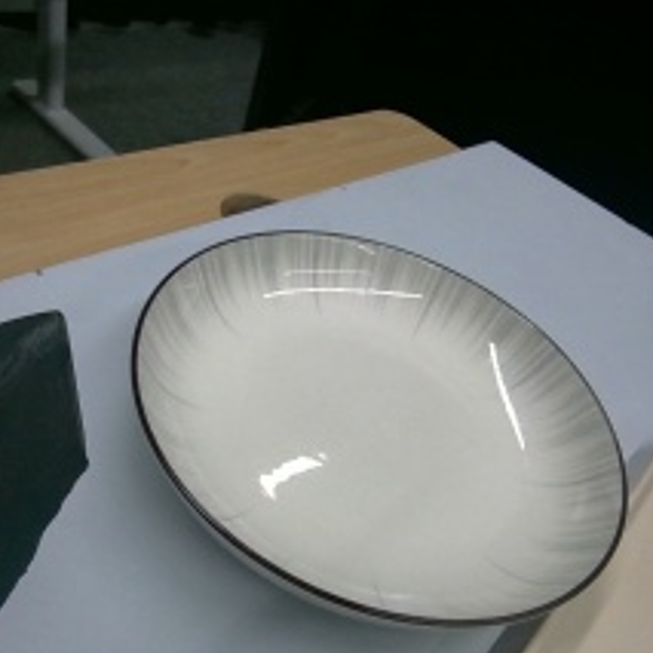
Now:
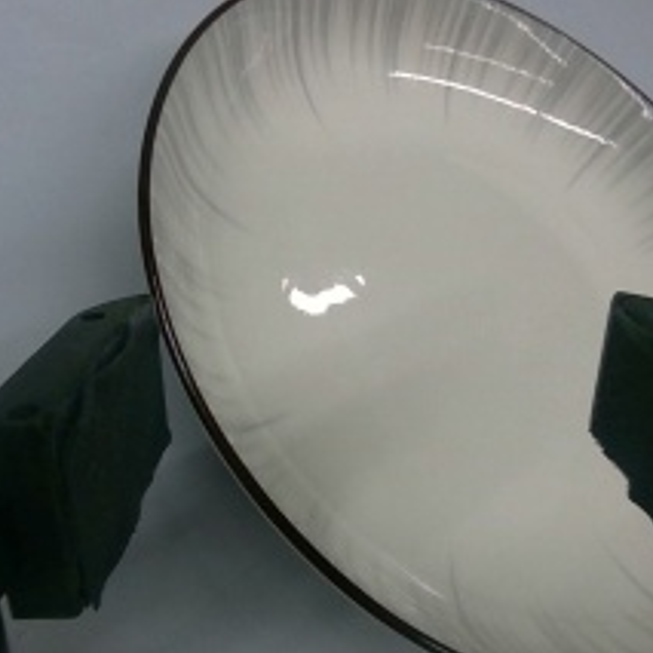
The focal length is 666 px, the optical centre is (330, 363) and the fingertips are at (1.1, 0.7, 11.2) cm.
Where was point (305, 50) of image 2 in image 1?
[215, 294]
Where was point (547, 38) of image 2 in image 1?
[373, 248]
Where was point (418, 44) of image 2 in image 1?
[288, 272]
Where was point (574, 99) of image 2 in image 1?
[402, 279]
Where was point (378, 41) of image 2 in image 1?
[261, 276]
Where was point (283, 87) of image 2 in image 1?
[207, 319]
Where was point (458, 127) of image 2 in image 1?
[329, 314]
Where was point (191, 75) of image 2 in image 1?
[150, 327]
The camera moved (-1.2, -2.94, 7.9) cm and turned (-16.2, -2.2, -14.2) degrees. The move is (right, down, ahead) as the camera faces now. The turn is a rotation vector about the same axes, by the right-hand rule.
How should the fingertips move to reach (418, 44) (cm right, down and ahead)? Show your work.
Match in image 1: (288, 272)
Lens distortion: small
Without the rotation = (288, 272) rotated by (16.2, 2.2, 14.2) degrees = (361, 64)
Disparity in x = 361 - 418 = -57 px
Pixels from centre = 361 - 330 = 31 px
Depth = (focal length * move right - pixels from centre * move ahead) / disparity = (666 * (-1.2) - 31 * 7.9) / (-57) = (-799.2 - 244.9) / (-57) = -1044.1 / (-57) = 18.3 cm
Right of the camera = (x - centre x) * depth / focal length = (418 - 330) * 18.3 / 666 = 2.4 cm
Down from the camera = (y - centre y) * depth / focal length = (44 - 363) * 18.3 / 666 = -8.8 cm
Offset = (right, down, depth) - fingertips = (2.4, -8.8, 18.3) - (1.1, 0.7, 11.2) = (1.3, -9.5, 7.1) cm
Is that point where the fingertips would close? no
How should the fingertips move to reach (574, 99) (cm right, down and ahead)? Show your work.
Match in image 1: (402, 279)
Lens distortion: small
Without the rotation = (402, 279) rotated by (16.2, 2.2, 14.2) degrees = (479, 102)
Disparity in x = 479 - 574 = -95 px
Pixels from centre = 479 - 330 = 149 px
Depth = (focal length * move right - pixels from centre * move ahead) / disparity = (666 * (-1.2) - 149 * 7.9) / (-95) = (-799.2 - 1177.1) / (-95) = -1976.3 / (-95) = 20.8 cm
Right of the camera = (x - centre x) * depth / focal length = (574 - 330) * 20.8 / 666 = 7.6 cm
Down from the camera = (y - centre y) * depth / focal length = (99 - 363) * 20.8 / 666 = -8.2 cm
Offset = (right, down, depth) - fingertips = (7.6, -8.2, 20.8) - (1.1, 0.7, 11.2) = (6.5, -8.9, 9.6) cm
Is that point where the fingertips would close? no
